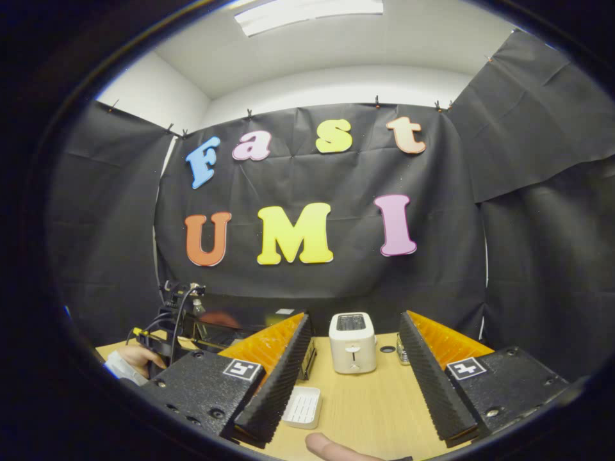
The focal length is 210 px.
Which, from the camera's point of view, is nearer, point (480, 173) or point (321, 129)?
point (480, 173)

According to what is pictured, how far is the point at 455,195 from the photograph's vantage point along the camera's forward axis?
80.3 centimetres

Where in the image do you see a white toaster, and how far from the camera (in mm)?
(351, 342), 451 mm

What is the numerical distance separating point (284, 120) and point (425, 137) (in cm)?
82.7

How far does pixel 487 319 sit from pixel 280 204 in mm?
1221

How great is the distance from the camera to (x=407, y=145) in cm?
91.1

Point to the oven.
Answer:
(236, 332)

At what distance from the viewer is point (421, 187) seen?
846mm

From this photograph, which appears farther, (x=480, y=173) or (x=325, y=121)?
(x=325, y=121)

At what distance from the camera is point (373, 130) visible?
97.2 cm

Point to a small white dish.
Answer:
[302,406]

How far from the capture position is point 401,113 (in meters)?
0.957

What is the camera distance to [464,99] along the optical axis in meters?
0.658

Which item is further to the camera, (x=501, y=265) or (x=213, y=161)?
(x=213, y=161)

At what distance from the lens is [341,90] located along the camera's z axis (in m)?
1.120

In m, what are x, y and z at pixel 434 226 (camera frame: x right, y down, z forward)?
(0.579, -0.025, 0.821)

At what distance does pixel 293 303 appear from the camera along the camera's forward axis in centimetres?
89.5

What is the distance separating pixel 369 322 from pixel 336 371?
0.669ft

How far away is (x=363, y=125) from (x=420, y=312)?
114.6cm

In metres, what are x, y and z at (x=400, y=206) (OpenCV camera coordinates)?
(0.420, -0.129, 0.869)
